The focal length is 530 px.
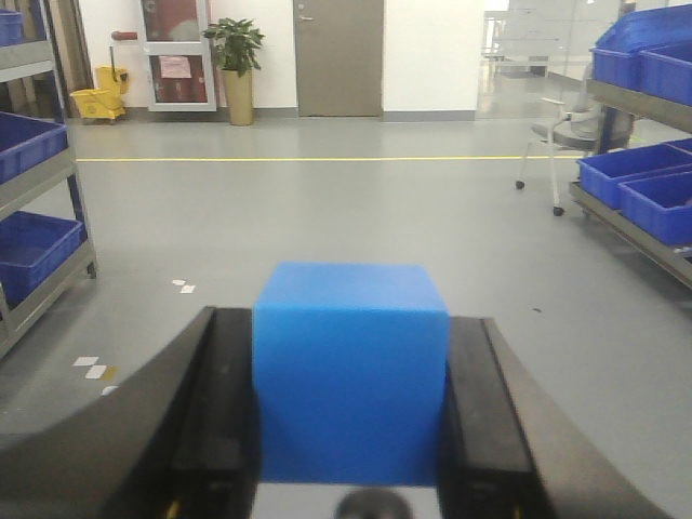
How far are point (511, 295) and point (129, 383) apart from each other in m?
2.169

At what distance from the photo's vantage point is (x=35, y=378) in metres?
1.701

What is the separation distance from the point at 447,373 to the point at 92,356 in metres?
1.940

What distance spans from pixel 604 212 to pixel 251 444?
2664 millimetres

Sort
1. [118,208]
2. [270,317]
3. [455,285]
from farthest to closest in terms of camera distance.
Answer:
[118,208] → [455,285] → [270,317]

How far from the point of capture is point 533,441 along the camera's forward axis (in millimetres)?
76

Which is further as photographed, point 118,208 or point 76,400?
point 118,208

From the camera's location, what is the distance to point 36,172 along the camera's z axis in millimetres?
1911

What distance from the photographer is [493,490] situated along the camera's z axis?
7.1 cm

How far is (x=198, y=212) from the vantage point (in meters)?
2.992

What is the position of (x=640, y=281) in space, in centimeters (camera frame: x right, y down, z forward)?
(124.4, 19.5, 220.7)

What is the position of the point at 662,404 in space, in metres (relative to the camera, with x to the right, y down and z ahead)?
(0.939, 0.494, 1.555)

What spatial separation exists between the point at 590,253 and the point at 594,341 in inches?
28.39

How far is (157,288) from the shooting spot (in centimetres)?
221.7

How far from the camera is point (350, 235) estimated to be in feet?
8.802

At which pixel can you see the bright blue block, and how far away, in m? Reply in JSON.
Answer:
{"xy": [350, 373], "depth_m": 0.110}

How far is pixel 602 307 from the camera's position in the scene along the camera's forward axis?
203.4 cm

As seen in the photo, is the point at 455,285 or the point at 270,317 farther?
the point at 455,285
